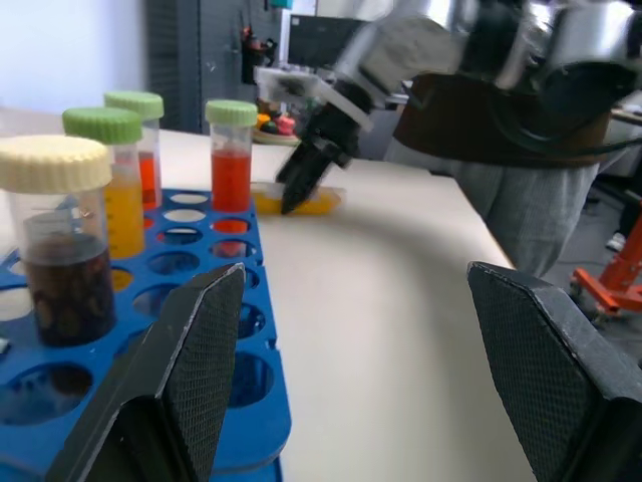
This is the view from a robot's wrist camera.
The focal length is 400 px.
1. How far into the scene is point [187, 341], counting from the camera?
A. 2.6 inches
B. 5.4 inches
A.
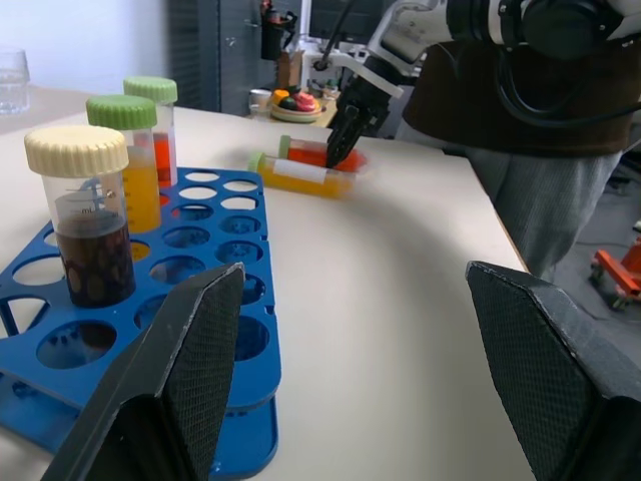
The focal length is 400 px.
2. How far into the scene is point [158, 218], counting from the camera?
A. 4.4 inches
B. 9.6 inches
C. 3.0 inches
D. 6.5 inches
B.
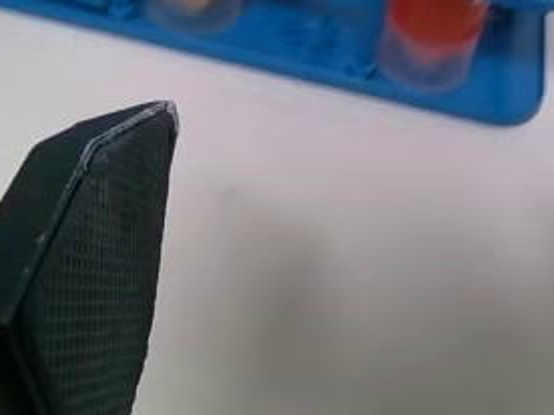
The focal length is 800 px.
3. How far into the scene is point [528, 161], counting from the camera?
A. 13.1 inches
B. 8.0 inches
B.
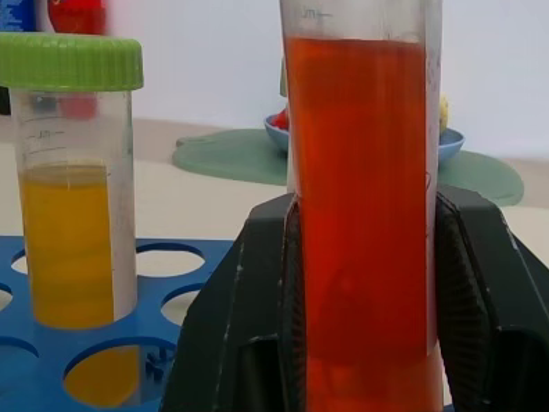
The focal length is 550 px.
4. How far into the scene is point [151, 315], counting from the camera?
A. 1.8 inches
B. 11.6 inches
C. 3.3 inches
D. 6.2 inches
D.
